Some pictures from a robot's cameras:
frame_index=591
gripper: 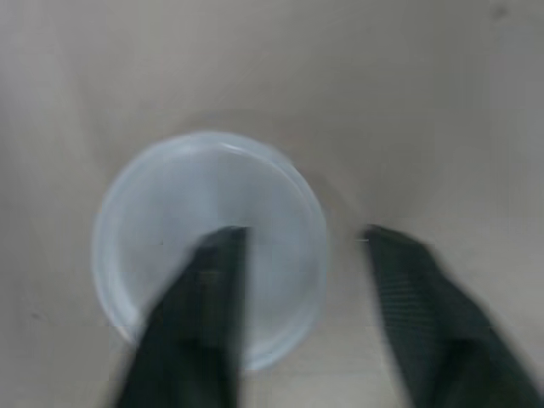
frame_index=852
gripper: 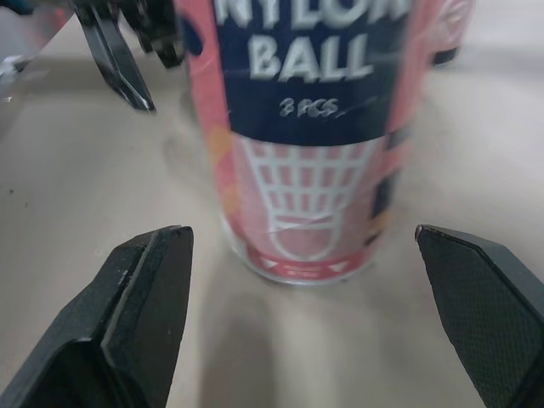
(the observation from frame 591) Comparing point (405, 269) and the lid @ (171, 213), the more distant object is the lid @ (171, 213).
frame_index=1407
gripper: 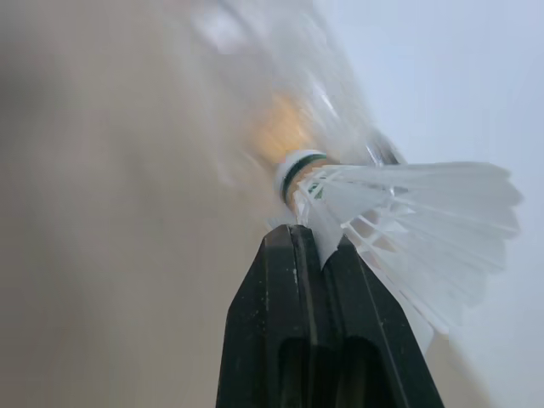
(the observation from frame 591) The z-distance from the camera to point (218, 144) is 98 millimetres.
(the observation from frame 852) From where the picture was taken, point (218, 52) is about 69 millimetres away.
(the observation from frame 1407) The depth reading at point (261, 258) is 72 millimetres.
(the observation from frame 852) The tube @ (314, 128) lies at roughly 73 millimetres from the camera.
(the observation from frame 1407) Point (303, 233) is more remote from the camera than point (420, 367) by 24 millimetres.
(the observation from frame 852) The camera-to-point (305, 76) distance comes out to 66 millimetres.
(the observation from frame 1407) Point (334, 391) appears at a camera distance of 62 millimetres.
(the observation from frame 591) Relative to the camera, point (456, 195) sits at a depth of 97 millimetres.
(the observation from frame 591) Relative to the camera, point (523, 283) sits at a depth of 95 millimetres.
